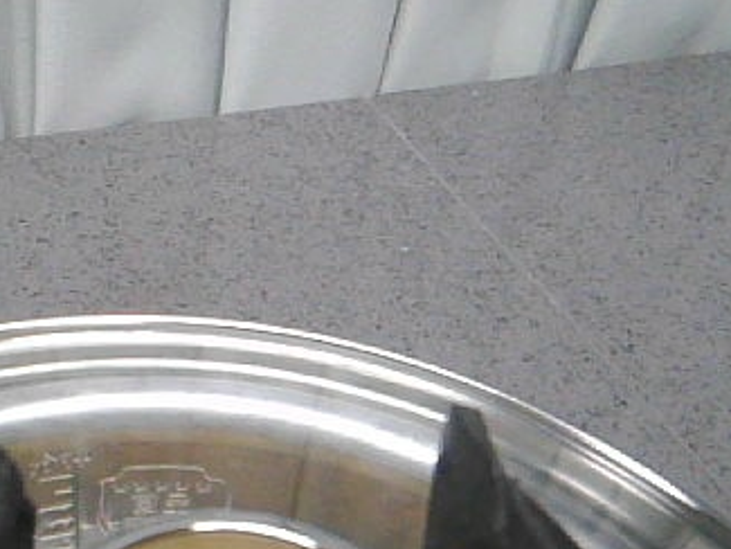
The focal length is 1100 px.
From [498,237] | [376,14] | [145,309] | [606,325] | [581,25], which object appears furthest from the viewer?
[581,25]

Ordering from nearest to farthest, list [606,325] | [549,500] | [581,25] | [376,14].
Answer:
[549,500] < [606,325] < [376,14] < [581,25]

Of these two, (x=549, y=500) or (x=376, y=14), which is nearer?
(x=549, y=500)

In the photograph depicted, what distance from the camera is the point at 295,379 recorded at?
0.19m

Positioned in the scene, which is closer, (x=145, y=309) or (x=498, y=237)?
(x=145, y=309)

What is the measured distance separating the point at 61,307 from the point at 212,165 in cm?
12.3

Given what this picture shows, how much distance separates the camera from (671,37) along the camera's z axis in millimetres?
673

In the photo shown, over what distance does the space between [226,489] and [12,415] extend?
3.8 cm

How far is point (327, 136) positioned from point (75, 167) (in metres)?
0.13

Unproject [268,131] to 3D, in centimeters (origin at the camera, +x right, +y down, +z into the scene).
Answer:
(-4.8, -7.1, 54.9)

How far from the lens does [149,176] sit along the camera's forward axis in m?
0.50

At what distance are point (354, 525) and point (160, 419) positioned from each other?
0.04 m

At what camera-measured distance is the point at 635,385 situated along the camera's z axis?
17.41 inches

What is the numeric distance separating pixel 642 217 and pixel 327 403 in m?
0.38

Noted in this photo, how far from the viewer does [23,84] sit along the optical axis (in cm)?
49.5

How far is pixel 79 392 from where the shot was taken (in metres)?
0.18

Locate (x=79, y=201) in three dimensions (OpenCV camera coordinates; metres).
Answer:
(-0.125, -0.032, 0.475)

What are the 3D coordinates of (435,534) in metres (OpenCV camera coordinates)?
(0.008, 0.029, 0.123)

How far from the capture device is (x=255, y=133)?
54.5cm

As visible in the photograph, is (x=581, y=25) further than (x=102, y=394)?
Yes

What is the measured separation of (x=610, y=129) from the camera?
60.4cm

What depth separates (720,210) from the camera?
558 millimetres

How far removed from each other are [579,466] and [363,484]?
36 mm
